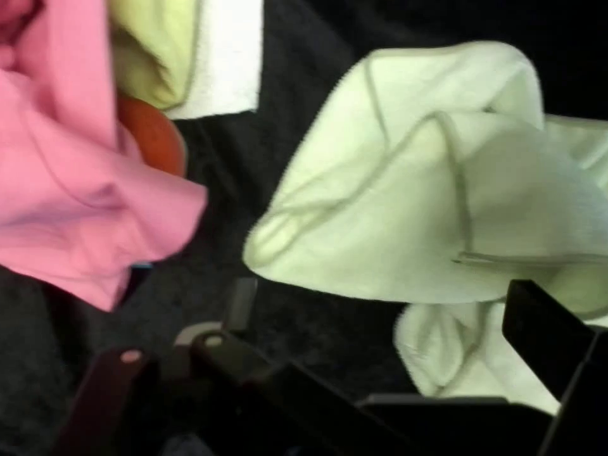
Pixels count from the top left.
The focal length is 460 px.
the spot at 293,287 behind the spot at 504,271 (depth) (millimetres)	46
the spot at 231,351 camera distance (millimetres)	110
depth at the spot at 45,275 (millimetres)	293
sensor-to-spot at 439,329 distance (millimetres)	303
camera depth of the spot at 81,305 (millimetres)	330
